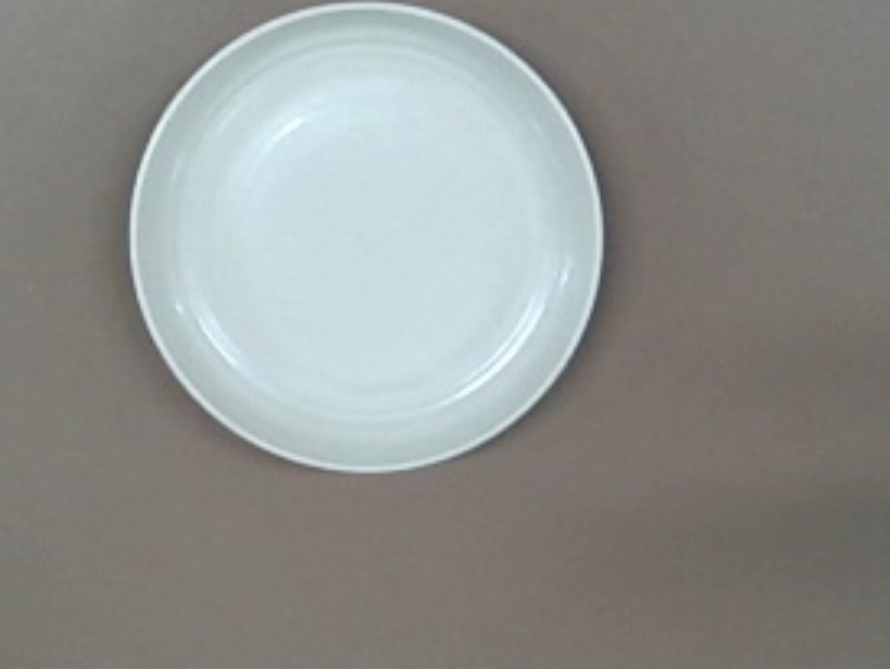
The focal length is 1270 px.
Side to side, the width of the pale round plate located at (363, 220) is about 19.9 cm.
